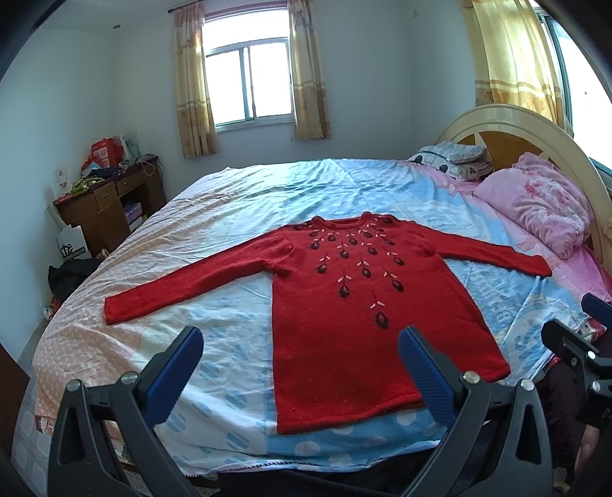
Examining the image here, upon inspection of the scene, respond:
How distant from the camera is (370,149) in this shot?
2.065 metres

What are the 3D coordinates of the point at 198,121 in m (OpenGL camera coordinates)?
(-0.963, 1.333, -1.805)

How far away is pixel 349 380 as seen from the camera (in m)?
0.258

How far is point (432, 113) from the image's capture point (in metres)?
1.511

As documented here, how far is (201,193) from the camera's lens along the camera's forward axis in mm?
1008

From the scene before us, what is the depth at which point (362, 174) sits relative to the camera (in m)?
1.058

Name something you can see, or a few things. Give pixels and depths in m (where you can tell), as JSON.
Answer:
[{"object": "window", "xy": [249, 80]}, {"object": "sweater", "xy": [344, 305], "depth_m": 0.352}, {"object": "bed", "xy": [229, 198], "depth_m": 0.845}]

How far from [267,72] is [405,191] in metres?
1.958

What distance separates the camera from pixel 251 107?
1.903 metres

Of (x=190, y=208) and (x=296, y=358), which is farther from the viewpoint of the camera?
(x=190, y=208)

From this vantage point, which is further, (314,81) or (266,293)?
(314,81)

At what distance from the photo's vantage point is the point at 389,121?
6.255 feet

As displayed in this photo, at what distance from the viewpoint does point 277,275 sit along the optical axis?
1.385 ft

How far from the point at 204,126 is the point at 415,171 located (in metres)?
1.886

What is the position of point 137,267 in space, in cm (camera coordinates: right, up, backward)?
(-39.8, -1.6, -47.9)

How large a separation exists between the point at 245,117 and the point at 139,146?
1.237m

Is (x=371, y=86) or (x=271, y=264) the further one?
(x=371, y=86)

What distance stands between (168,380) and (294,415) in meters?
0.206
